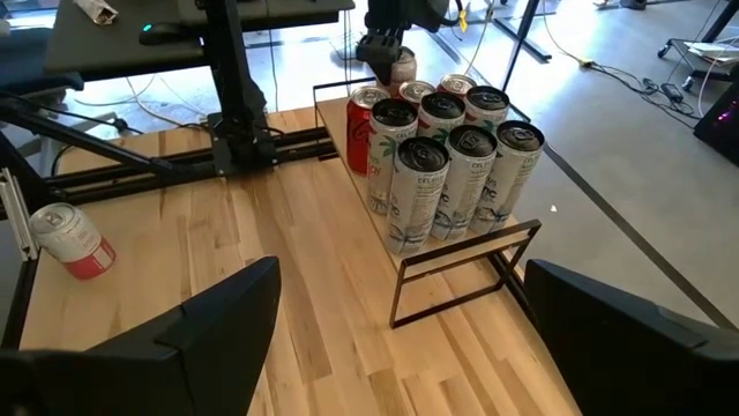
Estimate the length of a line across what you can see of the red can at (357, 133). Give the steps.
Actual size: about 12.4 cm
Edges: (348, 164), (372, 87)
Size in the image = sqrt((372 - 348)^2 + (164 - 87)^2) = 81 px
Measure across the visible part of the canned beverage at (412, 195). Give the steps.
Actual size: about 5.1 cm
Edges: (391, 193), (437, 199)
Size in the image = sqrt((437 - 391)^2 + (199 - 193)^2) = 46 px
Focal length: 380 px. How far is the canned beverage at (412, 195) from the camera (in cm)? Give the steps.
Distance from the camera = focal length * actual size / size in the image = 380 * 5.1 / 46 = 42.1 cm
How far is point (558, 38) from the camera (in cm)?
330.1
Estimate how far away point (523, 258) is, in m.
1.72
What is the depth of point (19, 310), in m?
0.55
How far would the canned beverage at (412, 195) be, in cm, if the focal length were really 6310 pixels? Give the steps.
Distance from the camera = focal length * actual size / size in the image = 6310 * 5.1 / 46 = 699.6 cm
